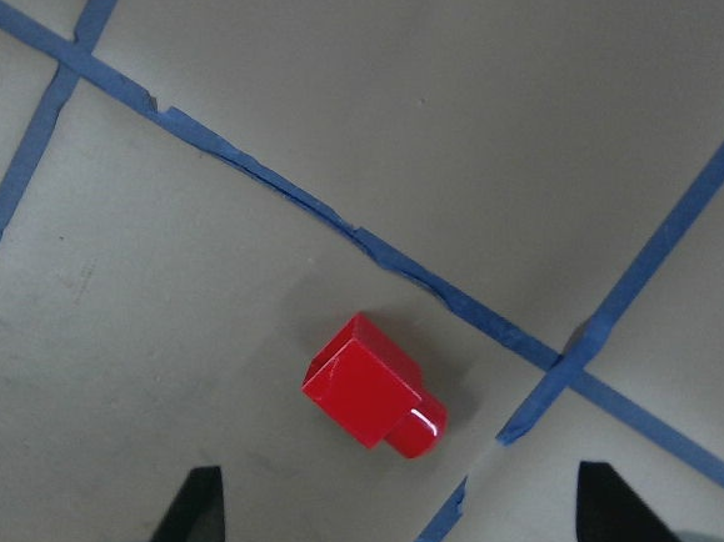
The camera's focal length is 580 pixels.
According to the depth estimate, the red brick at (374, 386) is 8.6 inches from the camera.
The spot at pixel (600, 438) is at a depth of 9.8 inches.
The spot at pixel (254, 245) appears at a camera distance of 9.4 inches.
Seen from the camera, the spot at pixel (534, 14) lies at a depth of 8.3 inches.
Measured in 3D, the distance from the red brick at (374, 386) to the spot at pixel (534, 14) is 5.8 inches.
